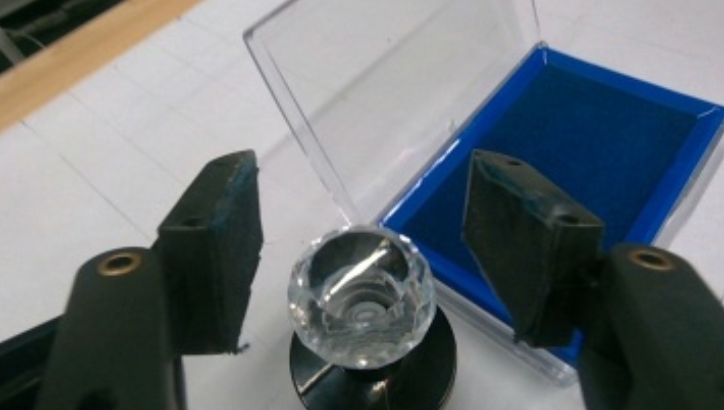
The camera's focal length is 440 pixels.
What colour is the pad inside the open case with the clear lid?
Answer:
Blue
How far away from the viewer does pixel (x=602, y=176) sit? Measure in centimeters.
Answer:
Its depth is about 17.7 centimetres.
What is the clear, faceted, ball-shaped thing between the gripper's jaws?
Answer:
It is a crystal-like knob or handle on a round black base.
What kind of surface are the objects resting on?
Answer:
They are resting on a flat, whitish surface.
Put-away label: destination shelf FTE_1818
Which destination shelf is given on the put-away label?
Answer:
FTE_1818
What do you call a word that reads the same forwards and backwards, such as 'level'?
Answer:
A palindrome
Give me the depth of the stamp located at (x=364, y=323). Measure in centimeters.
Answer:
About 9.8 centimetres.
